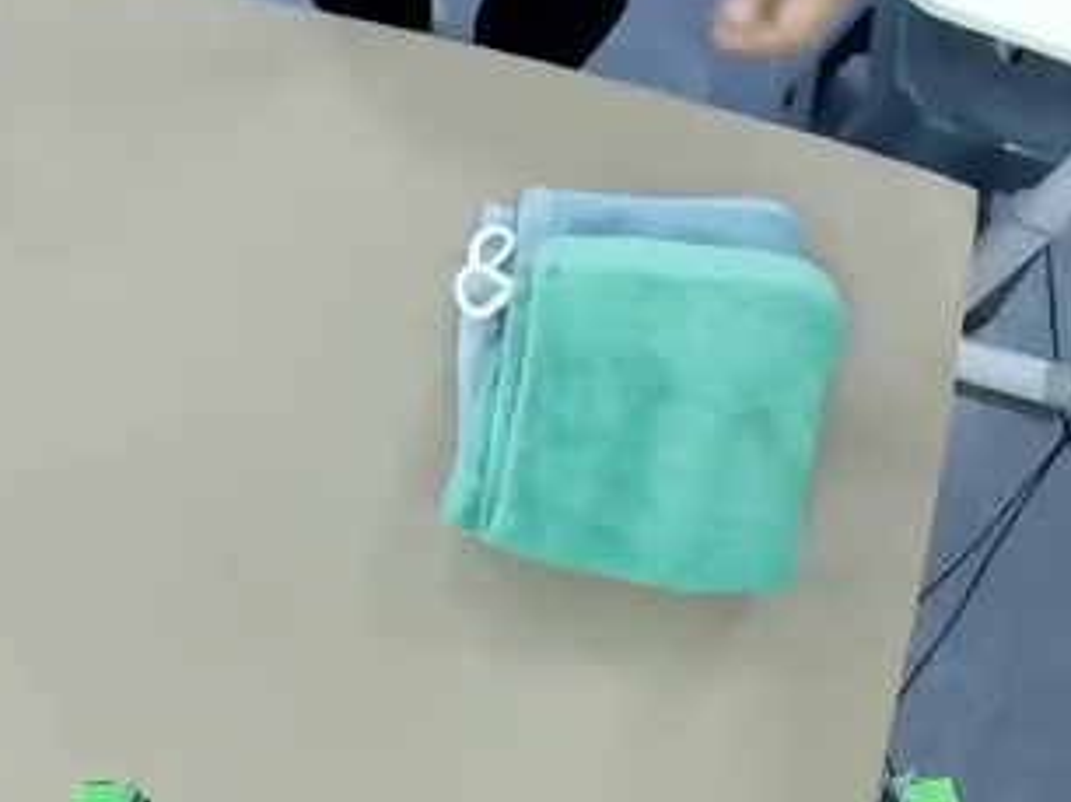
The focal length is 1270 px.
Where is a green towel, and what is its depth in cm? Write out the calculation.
Location: (645, 436)
Edge pixels: (614, 574), (678, 244)
Span in the image = √((678 − 614)² + (574 − 244)²) = 336 px
Real span ≈ 16.5 cm
Distance from the camera = focal length × real span / span in the image = 1270 × 16.5 / 336 = 62.4 cm
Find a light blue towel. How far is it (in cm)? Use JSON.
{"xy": [708, 222], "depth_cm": 67.8}
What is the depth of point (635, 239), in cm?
62.6
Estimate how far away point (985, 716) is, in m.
1.553
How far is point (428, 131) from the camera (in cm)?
70.3
